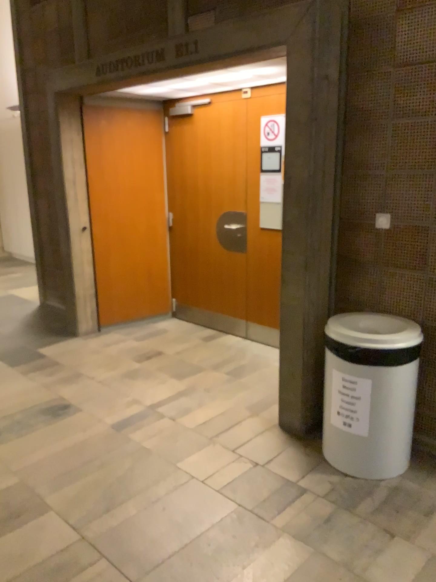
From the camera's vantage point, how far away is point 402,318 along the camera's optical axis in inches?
102

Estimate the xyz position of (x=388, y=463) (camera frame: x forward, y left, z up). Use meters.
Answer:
(2.40, -0.84, -0.88)

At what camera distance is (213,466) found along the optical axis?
98.7 inches

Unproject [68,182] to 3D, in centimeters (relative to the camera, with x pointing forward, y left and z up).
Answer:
(429, 131, 90)

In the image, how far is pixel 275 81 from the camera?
353 centimetres

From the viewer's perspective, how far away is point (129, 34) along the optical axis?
3.70m

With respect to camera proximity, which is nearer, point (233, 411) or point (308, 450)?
point (308, 450)

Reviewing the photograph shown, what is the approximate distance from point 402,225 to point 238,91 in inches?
79.9

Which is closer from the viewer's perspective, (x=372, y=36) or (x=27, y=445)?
(x=372, y=36)

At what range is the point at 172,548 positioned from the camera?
198cm

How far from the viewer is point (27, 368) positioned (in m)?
3.75

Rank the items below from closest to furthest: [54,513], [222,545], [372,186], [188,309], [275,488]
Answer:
[222,545] < [54,513] < [275,488] < [372,186] < [188,309]

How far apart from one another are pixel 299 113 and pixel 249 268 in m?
1.90

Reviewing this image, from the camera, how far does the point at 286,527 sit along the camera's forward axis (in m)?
2.08

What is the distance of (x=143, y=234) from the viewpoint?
4691 mm

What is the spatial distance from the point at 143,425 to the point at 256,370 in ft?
3.63

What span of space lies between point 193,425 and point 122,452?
464mm

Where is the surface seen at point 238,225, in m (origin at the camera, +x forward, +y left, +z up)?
(4.22, -0.18, 0.51)

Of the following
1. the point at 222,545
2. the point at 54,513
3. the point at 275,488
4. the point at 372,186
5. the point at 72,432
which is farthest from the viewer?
the point at 72,432

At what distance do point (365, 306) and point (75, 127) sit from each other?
9.58 feet

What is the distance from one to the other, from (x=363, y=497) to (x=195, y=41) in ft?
8.58

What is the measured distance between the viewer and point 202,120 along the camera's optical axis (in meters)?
4.30

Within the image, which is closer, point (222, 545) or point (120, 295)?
point (222, 545)
